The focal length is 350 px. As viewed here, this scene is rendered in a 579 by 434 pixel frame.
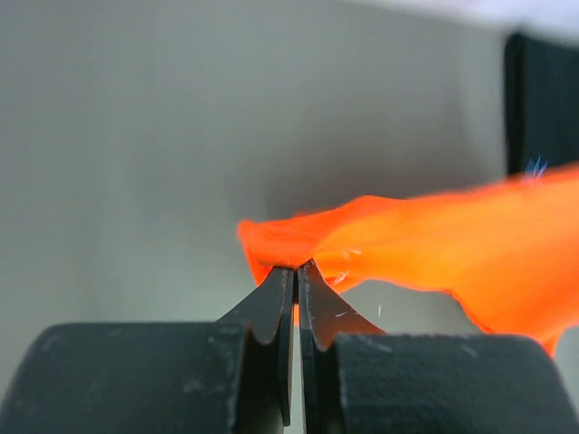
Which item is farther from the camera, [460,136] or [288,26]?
[460,136]

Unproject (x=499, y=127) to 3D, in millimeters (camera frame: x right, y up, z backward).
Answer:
(304, 134, -518)

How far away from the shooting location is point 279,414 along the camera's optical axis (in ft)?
0.244

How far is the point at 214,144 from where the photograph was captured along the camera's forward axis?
38.5cm

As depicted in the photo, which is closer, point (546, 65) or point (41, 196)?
point (41, 196)

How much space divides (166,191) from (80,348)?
0.355 m

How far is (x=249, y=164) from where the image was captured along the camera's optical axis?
0.396 metres

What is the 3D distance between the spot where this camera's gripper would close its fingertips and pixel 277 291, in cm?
4.8

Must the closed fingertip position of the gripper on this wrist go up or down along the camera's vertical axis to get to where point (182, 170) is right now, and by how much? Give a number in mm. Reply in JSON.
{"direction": "up", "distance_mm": 69}

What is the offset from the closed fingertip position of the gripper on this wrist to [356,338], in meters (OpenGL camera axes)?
(0.005, 0.008, 0.116)

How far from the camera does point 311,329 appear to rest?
7.4cm

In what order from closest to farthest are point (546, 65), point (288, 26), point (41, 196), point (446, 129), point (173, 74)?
point (41, 196), point (173, 74), point (288, 26), point (446, 129), point (546, 65)

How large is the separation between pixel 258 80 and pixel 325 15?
12.8cm

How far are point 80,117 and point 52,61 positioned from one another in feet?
0.195

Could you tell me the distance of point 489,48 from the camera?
1.707ft

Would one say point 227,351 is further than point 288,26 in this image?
No

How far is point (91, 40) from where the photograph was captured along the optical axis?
35.3cm

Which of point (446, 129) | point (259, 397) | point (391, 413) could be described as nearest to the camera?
point (391, 413)

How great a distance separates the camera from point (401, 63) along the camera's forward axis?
0.468 metres

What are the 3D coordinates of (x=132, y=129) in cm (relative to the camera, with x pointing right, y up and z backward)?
(-16.6, 9.0, -36.0)

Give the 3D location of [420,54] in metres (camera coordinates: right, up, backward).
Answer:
(0.172, 0.223, -0.479)

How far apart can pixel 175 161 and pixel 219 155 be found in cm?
4.6

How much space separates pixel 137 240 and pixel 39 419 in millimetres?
355

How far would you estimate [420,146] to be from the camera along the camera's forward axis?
18.52 inches

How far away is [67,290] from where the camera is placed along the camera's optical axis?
33.5cm

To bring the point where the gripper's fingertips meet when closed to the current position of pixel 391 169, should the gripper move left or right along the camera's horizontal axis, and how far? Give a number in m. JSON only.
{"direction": "right", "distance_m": 0.124}

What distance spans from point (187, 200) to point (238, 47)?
0.604ft
